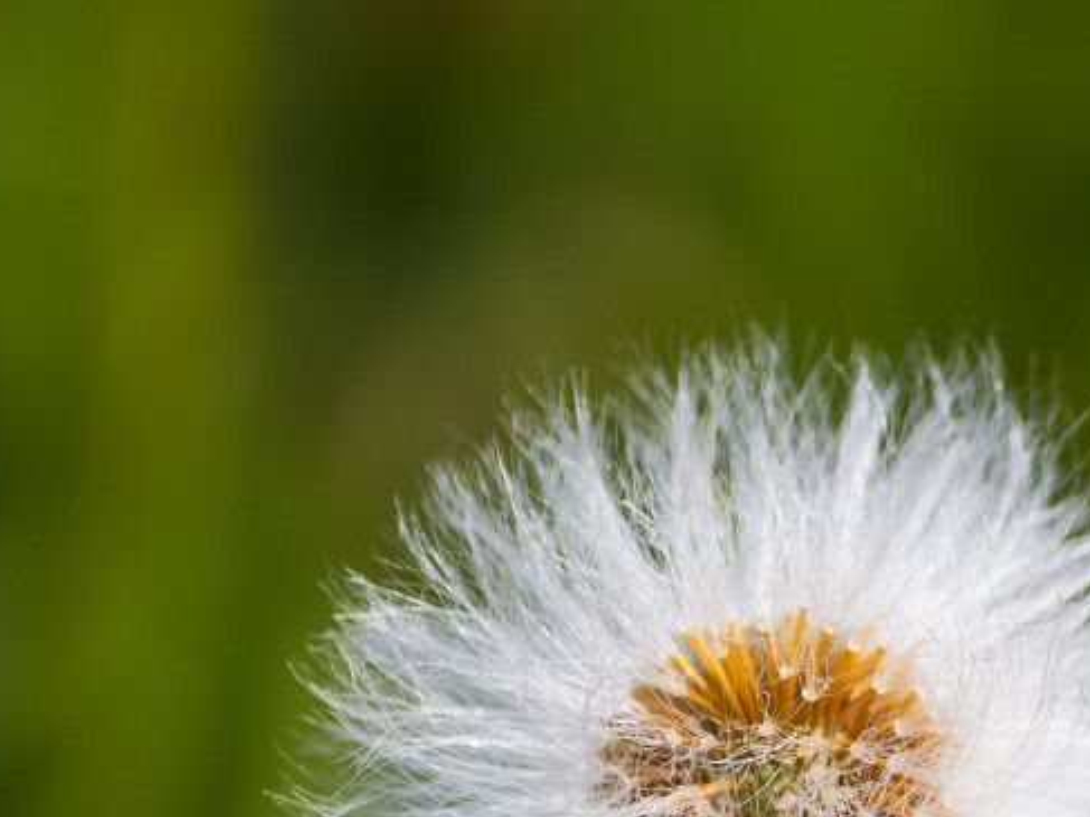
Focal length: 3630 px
Taking depth into account, the surface at x=390, y=690 and the brown seed center at pixel x=775, y=764 are 0.02m apart.
The camera sees the white feathery seed at pixel x=784, y=804 at a depth of 0.15m.
Measured from the camera, the brown seed center at pixel x=775, y=764 is 0.15m away.
The distance between the lens and the surface at x=912, y=782 is 0.15m.
